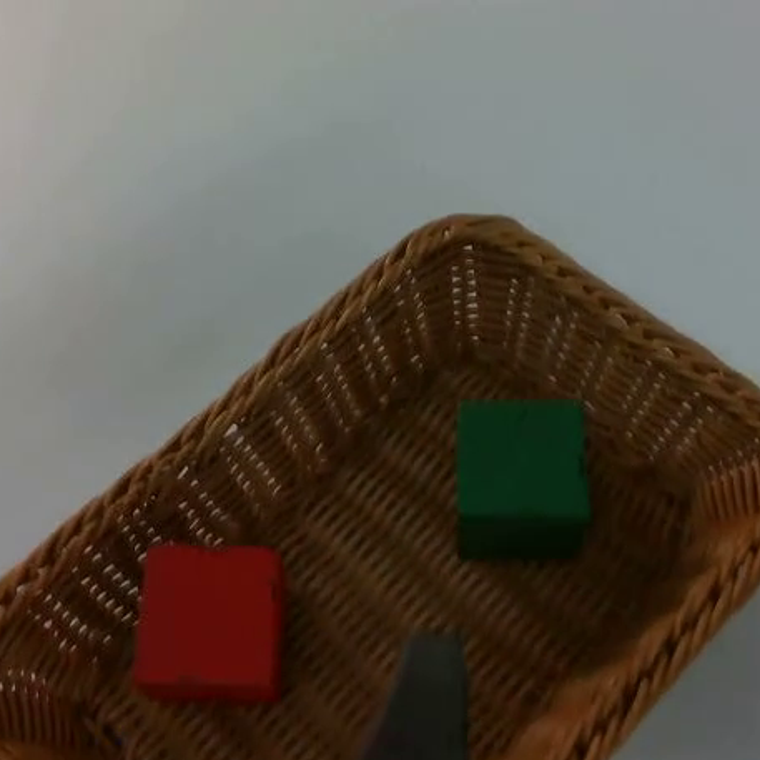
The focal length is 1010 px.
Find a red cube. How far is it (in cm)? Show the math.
Pixel: (207, 621)
Edge pixels: (138, 621), (281, 626)
Apparent size = sqrt((281 - 138)**2 + (626 - 621)**2) = 143 px
Physical size ~ 5.0 cm
Distance from the camera = focal length * physical size / apparent size = 1010 * 5.0 / 143 = 35.3 cm
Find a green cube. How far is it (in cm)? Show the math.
Pixel: (521, 473)
Edge pixels: (523, 399), (523, 559)
Apparent size = 559 - 399 = 160 px
Physical size ~ 6.6 cm
Distance from the camera = focal length * physical size / apparent size = 1010 * 6.6 / 160 = 41.7 cm
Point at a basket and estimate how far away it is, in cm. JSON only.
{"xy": [637, 331], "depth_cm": 40.4}
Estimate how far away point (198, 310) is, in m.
0.50
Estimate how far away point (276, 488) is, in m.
0.43
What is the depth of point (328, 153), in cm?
54.7
